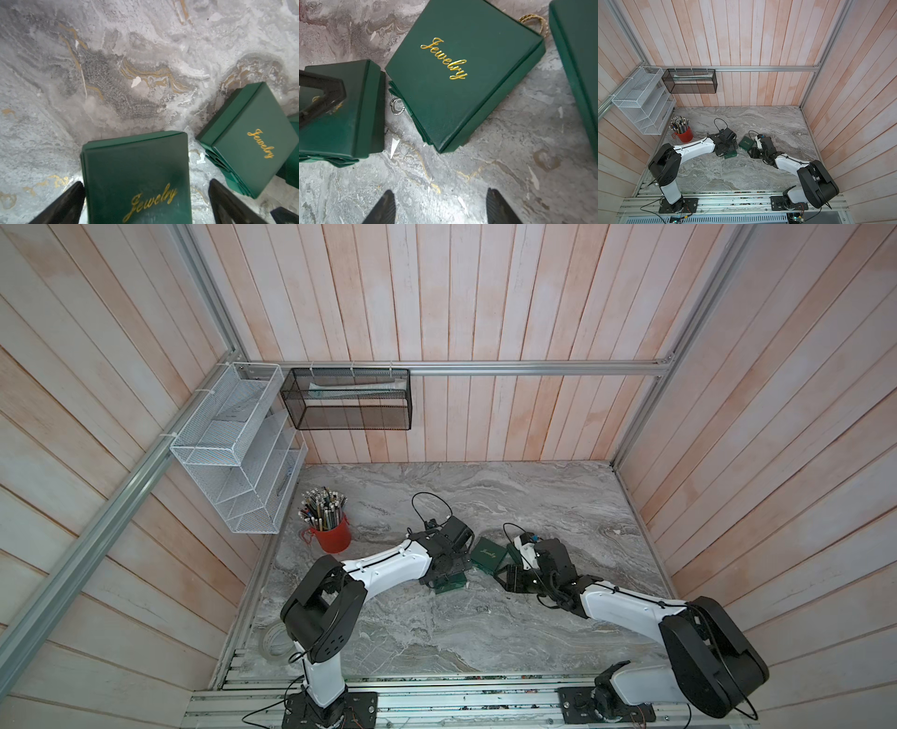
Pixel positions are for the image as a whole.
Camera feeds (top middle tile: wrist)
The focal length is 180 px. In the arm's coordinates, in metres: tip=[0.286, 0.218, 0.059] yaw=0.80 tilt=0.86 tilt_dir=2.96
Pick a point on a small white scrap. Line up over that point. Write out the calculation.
Small white scrap: at (394, 147)
Where the gripper would land: (479, 182)
Gap right in the picture ≈ -0.089 m
Gap up in the picture ≈ 0.021 m
Picture right, in the arm's axes = (cos(yaw), sin(yaw)) = (cos(0.80), sin(0.80)) = (0.697, 0.717)
Picture up, in the arm's axes = (-sin(yaw), cos(yaw)) = (-0.717, 0.697)
Move = gap right × picture right + gap up × picture up = -0.089 × (0.697, 0.717) + 0.021 × (-0.717, 0.697) = (-0.077, -0.049) m
Goal = tip + move = (0.286, 0.218) + (-0.077, -0.049) = (0.209, 0.169) m
Distance to move = √((-0.077)² + (-0.049)²) = 0.091 m
Lined up already (within 0.02 m)? 0.091 ≥ 0.02, so no
